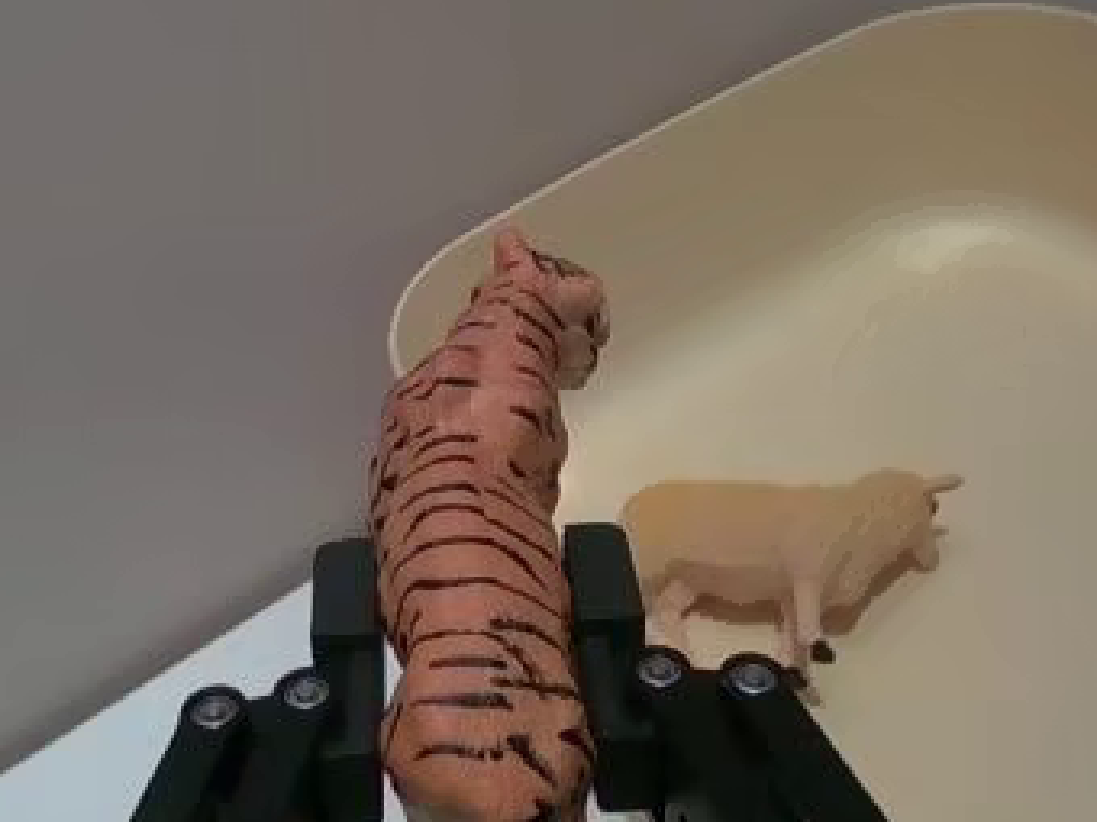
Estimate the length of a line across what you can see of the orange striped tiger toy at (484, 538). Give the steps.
True size ≈ 2.4 cm
Edge pixels: (371, 534), (558, 541)
Apparent size = √((558 - 371)² + (541 - 534)²) = 187 px
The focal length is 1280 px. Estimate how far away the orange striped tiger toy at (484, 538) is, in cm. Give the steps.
Depth = focal length · true size / apparent size = 1280 · 2.4 / 187 = 16.4 cm
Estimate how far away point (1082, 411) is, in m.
0.360
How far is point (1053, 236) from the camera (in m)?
0.417
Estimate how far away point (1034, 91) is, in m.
0.407
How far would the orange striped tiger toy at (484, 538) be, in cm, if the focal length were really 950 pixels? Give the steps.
Depth = focal length · true size / apparent size = 950 · 2.4 / 187 = 12.2 cm
